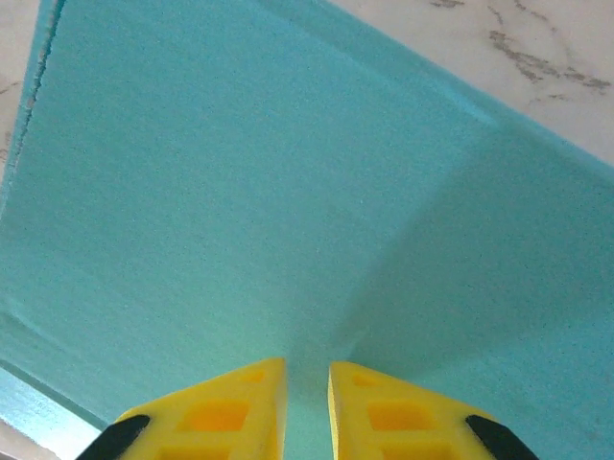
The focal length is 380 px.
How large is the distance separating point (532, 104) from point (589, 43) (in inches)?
0.65

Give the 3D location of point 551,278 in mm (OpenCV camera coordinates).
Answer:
(64, 12, 99)

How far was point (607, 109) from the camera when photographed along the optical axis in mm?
89

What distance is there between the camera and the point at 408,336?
11.0cm

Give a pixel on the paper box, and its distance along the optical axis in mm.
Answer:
[241, 192], 106 mm

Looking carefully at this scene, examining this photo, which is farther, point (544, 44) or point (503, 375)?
point (503, 375)

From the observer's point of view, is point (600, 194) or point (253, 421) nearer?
point (253, 421)

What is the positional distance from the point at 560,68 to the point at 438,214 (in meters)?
0.044

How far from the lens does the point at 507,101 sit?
93 millimetres

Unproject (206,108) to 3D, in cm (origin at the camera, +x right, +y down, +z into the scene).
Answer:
(-2.9, -3.6, 10.8)

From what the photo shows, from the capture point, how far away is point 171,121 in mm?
109

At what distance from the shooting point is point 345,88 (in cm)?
10.0

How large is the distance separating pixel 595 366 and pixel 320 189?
3.59 inches

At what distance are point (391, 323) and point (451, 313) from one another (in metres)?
0.018

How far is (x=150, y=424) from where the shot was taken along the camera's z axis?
6.2 centimetres

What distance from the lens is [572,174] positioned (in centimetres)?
9.3

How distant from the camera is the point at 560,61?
8.9 centimetres
